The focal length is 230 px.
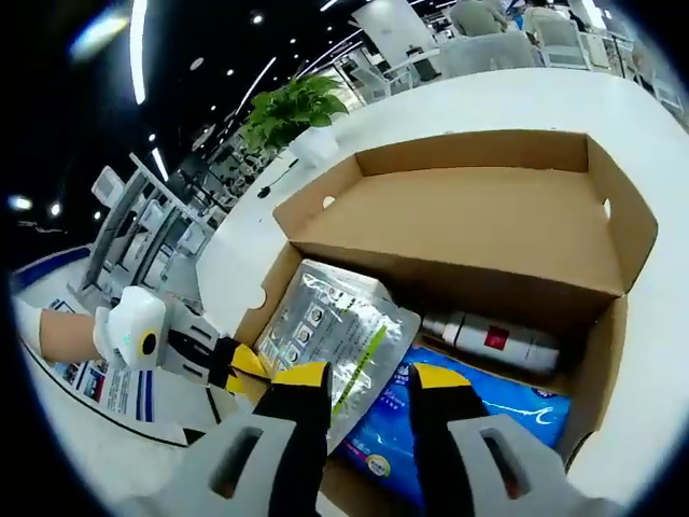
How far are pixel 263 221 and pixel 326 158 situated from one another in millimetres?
301

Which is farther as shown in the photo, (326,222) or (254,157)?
(254,157)

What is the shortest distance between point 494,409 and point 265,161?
5926mm

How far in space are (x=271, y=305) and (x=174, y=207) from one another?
83.67 inches

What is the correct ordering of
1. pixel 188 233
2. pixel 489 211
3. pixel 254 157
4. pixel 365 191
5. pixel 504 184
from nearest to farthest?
pixel 489 211, pixel 504 184, pixel 365 191, pixel 188 233, pixel 254 157

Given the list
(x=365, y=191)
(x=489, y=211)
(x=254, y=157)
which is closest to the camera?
(x=489, y=211)

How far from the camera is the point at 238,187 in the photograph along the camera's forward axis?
16.120ft

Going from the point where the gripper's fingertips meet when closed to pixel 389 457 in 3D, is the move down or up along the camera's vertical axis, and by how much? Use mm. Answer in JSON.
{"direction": "down", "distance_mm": 58}

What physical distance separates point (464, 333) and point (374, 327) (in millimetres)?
66

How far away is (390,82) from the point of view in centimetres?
191.3

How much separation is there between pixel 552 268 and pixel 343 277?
0.527 ft

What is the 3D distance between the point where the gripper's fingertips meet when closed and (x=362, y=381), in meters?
0.026

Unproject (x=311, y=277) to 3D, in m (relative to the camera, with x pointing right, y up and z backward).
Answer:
(-0.052, -0.014, -0.229)

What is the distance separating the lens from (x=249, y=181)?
16.538 ft

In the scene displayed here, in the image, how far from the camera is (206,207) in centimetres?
351.5

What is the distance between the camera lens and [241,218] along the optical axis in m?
1.020

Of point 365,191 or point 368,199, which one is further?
point 365,191

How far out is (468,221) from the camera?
141 millimetres

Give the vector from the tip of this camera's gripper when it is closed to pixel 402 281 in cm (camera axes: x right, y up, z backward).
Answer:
(2.0, 4.1, -4.8)

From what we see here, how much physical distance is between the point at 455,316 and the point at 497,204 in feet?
0.299

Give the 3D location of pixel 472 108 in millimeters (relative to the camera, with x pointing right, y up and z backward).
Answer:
(262, 369, -398)

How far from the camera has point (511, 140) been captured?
0.525 feet

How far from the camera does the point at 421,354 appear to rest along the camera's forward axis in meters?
0.132

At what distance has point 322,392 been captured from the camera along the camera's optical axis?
7.6 centimetres

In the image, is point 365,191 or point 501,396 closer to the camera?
point 501,396

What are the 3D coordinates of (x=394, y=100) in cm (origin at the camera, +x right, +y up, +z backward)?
(14.0, 69.7, -78.1)

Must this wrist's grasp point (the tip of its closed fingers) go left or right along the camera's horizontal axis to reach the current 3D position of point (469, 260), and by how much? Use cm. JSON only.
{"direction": "right", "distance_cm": 4.7}
